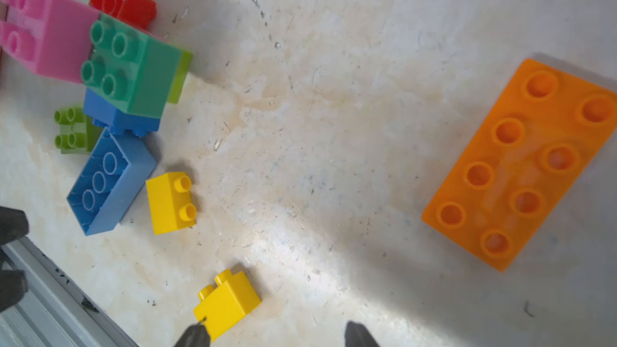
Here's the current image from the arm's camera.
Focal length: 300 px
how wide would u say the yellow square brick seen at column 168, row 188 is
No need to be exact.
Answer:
24 mm
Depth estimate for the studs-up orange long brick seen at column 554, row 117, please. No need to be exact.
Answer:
96 mm
